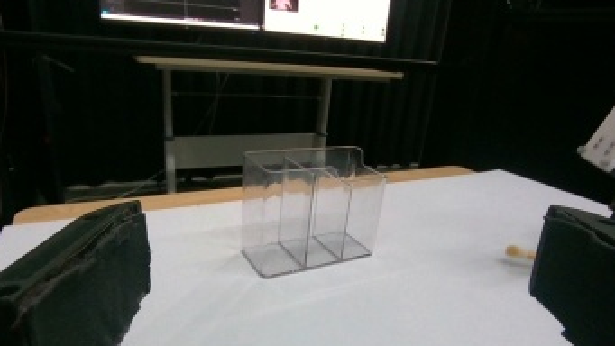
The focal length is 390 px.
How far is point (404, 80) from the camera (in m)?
2.637
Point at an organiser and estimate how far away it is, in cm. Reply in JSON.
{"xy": [312, 190], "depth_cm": 33.9}
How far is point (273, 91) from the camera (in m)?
2.135
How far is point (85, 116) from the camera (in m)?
1.947
